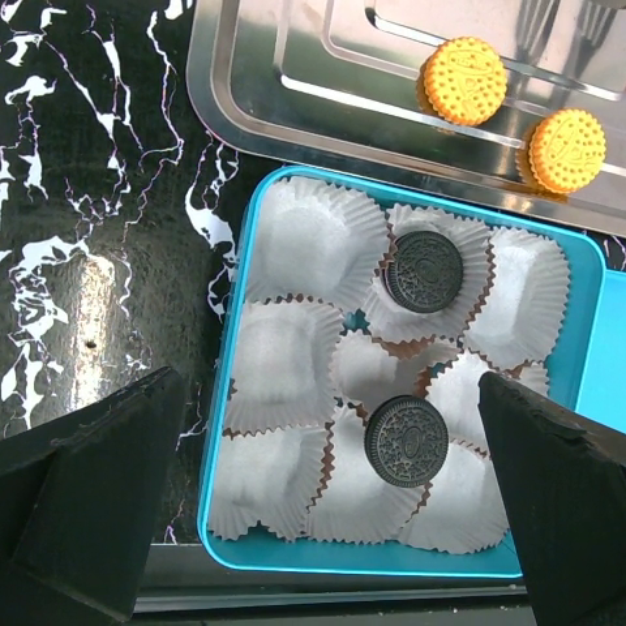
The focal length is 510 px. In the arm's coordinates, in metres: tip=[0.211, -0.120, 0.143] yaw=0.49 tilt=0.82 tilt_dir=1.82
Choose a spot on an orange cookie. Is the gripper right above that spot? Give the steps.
Orange cookie: at (464, 77)
Going straight down, the gripper lands at: (276, 336)
Error right in the image ≈ 0.103 m
Error up in the image ≈ 0.144 m
Image right, in the arm's axes = (cos(yaw), sin(yaw)) = (cos(0.49), sin(0.49)) = (0.882, 0.471)
Image up, in the arm's axes = (-sin(yaw), cos(yaw)) = (-0.471, 0.882)
Move = error right × image right + error up × image up = 0.103 × (0.882, 0.471) + 0.144 × (-0.471, 0.882) = (0.023, 0.176) m
Target = tip + move = (0.211, -0.120) + (0.023, 0.176) = (0.234, 0.056) m
Distance to move = √(0.023² + 0.176²) = 0.177 m
Lined up (within 0.02 m)? 0.177 ≥ 0.02, so no
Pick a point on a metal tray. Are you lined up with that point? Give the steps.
Metal tray: at (303, 81)
Going straight down, the gripper lands at: (276, 336)
Error right in the image ≈ 0.014 m
Error up in the image ≈ 0.137 m
Image right, in the arm's axes = (cos(yaw), sin(yaw)) = (cos(0.49), sin(0.49)) = (0.882, 0.471)
Image up, in the arm's axes = (-sin(yaw), cos(yaw)) = (-0.471, 0.882)
Move = error right × image right + error up × image up = 0.014 × (0.882, 0.471) + 0.137 × (-0.471, 0.882) = (-0.052, 0.127) m
Target = tip + move = (0.211, -0.120) + (-0.052, 0.127) = (0.159, 0.007) m
Distance to move = √((-0.052)² + 0.127²) = 0.137 m
Lined up (within 0.02 m)? 0.137 ≥ 0.02, so no
